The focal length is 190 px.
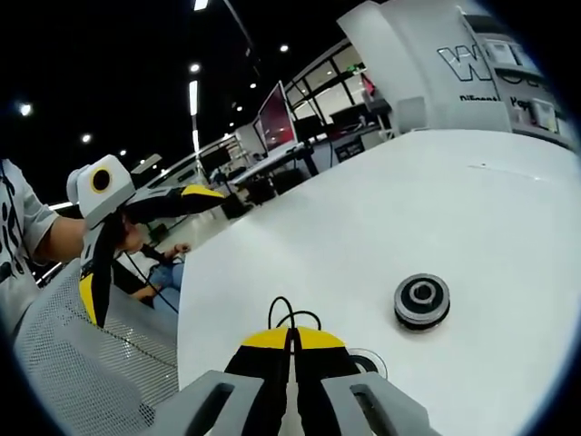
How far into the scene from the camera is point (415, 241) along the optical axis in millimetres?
175

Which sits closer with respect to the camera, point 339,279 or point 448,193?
point 339,279

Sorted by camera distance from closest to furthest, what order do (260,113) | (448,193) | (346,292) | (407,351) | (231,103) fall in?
1. (407,351)
2. (346,292)
3. (448,193)
4. (260,113)
5. (231,103)

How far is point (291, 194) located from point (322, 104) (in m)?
4.022

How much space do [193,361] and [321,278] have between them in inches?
6.46

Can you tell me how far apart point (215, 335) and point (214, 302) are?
0.061 metres

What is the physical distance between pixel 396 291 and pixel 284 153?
535mm

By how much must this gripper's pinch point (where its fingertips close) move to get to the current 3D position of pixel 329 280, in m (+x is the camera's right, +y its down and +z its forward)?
(0.033, -0.013, 0.060)

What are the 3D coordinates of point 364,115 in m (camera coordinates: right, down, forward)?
(0.992, -1.594, 2.165)

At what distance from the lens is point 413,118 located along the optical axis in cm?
146.9

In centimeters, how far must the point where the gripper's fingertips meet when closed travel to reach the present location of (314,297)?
5.1

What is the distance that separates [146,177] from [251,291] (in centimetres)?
559.6

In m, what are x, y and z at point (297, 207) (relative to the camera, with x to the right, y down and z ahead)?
(0.011, -0.053, 0.418)

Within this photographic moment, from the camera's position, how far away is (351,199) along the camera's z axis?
0.339 m

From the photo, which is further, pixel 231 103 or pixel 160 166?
pixel 160 166

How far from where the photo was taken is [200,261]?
0.388 meters

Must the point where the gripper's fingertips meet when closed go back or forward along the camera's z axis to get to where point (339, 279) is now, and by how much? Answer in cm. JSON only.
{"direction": "forward", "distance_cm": 5.5}

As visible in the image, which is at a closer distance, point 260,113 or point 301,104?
point 260,113

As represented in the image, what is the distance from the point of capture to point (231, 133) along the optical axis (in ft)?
15.223

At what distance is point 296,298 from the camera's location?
0.182 m

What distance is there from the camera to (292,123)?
1.783 feet

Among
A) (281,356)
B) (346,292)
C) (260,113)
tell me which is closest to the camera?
(281,356)

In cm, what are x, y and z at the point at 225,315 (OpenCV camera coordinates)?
(-7.7, 9.7, 19.8)

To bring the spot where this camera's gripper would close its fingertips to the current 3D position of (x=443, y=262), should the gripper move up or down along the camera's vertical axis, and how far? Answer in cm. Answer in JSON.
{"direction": "up", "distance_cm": 3.4}

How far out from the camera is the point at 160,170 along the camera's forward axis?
4.047 metres

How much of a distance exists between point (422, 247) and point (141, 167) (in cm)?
502.3

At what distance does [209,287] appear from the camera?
26.9cm
